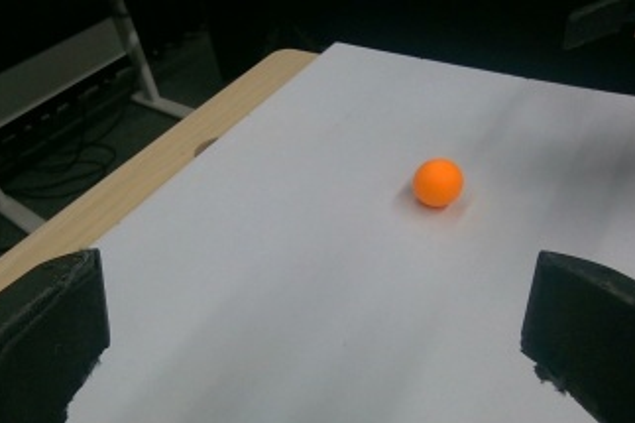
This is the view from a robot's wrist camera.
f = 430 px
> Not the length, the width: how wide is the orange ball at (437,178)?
3.9 centimeters
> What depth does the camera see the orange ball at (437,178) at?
34.5 centimeters
